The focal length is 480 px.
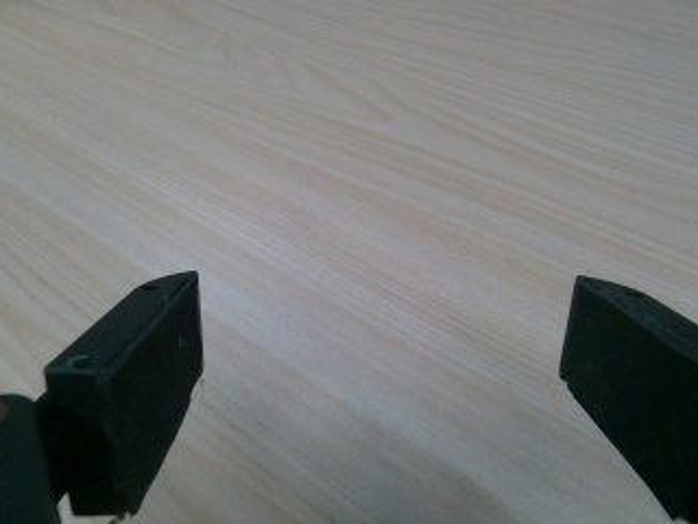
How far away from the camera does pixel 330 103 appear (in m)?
0.237

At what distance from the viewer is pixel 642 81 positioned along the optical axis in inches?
10.53

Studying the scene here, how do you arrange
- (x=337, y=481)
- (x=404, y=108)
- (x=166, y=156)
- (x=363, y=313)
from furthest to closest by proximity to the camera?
(x=404, y=108), (x=166, y=156), (x=363, y=313), (x=337, y=481)

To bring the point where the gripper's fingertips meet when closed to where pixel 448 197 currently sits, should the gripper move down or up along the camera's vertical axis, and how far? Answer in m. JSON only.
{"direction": "up", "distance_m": 0.033}

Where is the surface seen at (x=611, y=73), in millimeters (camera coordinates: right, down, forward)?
(149, -107, 272)

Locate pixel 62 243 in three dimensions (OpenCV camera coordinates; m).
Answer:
(-0.105, -0.007, 0.169)

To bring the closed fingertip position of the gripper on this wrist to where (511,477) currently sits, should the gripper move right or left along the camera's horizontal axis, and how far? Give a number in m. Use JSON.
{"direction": "right", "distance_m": 0.037}

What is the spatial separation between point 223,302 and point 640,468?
0.396ft

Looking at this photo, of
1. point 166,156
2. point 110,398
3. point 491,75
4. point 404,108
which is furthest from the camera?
point 491,75

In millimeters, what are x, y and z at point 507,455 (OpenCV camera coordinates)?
(43, 52, 129)

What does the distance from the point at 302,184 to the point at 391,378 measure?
0.092m

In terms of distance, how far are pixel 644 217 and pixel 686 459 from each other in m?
0.152

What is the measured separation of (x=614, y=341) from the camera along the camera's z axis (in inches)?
3.28

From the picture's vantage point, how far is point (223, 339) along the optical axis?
148 mm

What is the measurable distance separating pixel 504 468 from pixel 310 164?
138mm

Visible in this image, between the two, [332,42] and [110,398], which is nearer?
[110,398]

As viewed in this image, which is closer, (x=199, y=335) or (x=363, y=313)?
(x=199, y=335)

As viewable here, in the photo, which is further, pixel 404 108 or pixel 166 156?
pixel 404 108

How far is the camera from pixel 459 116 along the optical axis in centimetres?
23.5

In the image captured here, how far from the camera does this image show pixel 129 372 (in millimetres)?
66

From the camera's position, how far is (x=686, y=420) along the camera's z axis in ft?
0.226

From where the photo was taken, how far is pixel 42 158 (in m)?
0.200

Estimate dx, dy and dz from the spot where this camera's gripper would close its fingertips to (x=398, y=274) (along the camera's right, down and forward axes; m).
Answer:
(0.012, -0.002, 0.056)

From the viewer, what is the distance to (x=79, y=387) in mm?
60

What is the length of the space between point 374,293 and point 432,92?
5.34 inches

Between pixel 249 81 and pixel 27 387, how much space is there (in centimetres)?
17.8

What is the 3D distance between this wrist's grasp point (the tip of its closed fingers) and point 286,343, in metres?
0.048
